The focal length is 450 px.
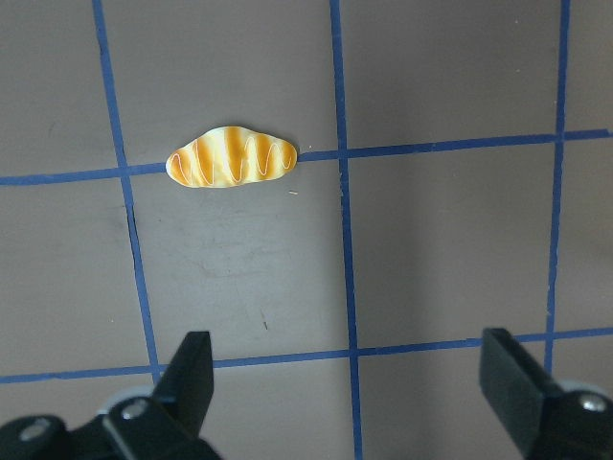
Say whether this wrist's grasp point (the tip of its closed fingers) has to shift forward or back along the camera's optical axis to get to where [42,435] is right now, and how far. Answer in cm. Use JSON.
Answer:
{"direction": "back", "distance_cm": 7.0}

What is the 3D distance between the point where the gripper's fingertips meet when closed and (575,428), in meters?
0.081

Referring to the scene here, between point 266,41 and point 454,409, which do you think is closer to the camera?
point 266,41

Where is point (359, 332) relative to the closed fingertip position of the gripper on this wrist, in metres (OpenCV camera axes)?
(0.043, 0.085, 0.377)

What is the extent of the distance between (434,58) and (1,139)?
467mm

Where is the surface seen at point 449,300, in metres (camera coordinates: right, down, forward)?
(0.160, 0.085, 0.531)

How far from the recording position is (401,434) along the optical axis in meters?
0.569

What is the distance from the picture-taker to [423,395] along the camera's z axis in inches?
21.94

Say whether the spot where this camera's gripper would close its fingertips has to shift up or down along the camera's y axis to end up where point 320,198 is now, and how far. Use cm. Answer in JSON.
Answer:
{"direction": "up", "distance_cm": 7.2}

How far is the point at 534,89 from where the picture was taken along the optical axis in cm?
48.1

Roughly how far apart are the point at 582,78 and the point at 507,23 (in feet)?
0.338

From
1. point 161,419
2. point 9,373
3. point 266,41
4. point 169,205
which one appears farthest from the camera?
point 9,373

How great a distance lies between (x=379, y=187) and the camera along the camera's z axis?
499 millimetres

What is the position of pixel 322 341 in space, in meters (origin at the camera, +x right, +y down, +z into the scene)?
(0.009, 0.135, 0.537)

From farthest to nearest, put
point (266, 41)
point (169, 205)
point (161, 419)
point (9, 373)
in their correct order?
point (9, 373) > point (169, 205) > point (266, 41) > point (161, 419)

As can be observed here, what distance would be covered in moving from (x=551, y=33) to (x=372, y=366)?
0.421 m

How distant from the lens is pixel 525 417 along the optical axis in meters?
0.113

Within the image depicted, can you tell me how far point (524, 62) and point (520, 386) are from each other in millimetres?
452

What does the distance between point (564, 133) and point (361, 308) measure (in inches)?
11.75

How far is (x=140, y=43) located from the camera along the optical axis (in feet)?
1.503

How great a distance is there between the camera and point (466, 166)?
49.7 centimetres

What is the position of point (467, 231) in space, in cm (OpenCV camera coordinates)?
(17.6, 0.3, 51.3)

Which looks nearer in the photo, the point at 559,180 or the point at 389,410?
the point at 559,180

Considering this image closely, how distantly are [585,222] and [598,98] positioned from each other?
0.139 meters

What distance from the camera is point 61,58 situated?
1.506 ft

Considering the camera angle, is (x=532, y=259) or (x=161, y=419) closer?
(x=161, y=419)

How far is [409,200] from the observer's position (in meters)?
0.503
